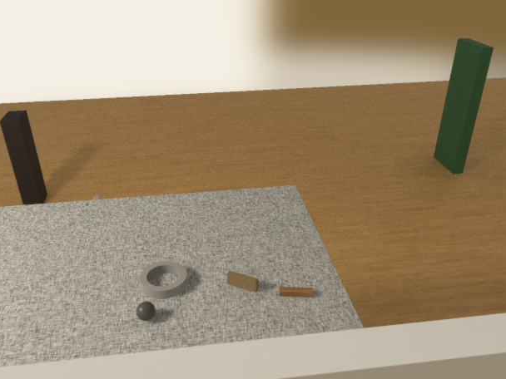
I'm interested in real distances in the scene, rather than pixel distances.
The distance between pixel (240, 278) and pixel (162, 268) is 19.4 cm.
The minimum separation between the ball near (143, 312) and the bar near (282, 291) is 26.9 cm.
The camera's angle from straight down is 61°.
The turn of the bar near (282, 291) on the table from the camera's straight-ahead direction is 86°.
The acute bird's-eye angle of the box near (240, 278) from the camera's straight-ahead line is 66°.
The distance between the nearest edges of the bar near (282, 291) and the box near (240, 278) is 4.7 cm.
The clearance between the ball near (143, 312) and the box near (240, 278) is 17.6 cm.
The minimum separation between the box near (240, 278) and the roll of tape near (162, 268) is 9.2 cm.
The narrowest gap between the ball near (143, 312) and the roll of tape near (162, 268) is 4.0 cm.
